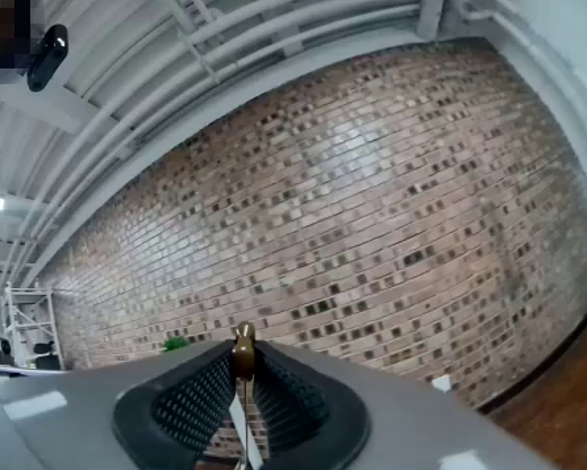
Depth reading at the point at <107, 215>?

About 57.8 in.

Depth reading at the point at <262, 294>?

About 39.8 in.

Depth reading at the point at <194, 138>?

About 50.5 in.

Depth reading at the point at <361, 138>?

About 39.7 in.

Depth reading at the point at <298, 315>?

About 37.6 in.

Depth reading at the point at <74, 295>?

About 60.4 in.

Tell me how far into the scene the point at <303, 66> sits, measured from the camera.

About 45.0 in.

